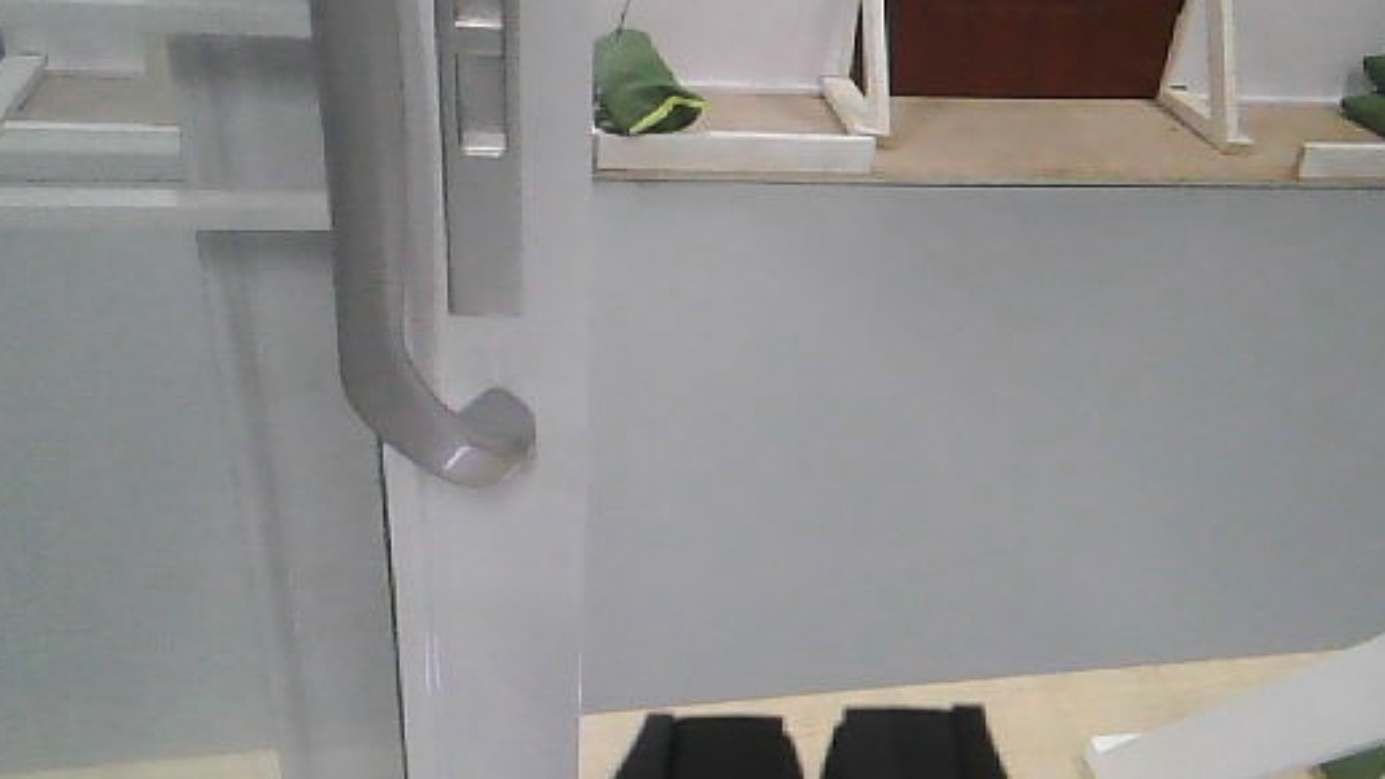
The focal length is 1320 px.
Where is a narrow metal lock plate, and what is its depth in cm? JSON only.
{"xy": [494, 210], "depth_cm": 45.9}
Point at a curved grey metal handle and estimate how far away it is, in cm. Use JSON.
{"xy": [470, 445], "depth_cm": 46.4}
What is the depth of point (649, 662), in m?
1.512
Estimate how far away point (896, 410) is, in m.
2.054
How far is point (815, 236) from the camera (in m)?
2.580
